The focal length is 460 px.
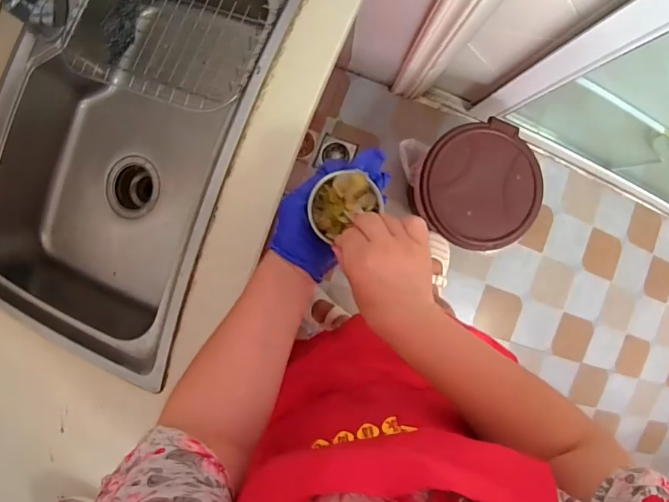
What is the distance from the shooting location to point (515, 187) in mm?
1009

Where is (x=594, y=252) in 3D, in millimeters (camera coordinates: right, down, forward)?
(837, 15, 1322)

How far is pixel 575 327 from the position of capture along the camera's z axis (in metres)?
1.340

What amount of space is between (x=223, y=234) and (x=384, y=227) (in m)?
0.243

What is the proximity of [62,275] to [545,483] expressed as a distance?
761 mm

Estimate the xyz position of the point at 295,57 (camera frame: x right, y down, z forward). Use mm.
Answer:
(-55, -246, 552)

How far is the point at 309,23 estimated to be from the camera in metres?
0.545

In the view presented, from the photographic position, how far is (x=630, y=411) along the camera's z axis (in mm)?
1339

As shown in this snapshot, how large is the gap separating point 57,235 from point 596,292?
1498mm

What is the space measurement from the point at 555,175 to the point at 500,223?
0.504 m

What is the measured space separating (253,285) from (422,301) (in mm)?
168

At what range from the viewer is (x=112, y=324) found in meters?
0.625

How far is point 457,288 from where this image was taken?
1.337 meters

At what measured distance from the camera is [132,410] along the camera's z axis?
0.568 metres

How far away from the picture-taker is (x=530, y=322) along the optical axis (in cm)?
133.9

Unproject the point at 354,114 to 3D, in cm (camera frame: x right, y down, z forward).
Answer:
(5.4, -40.2, 132.3)

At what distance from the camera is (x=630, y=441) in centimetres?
134.5

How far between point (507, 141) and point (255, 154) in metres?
0.666
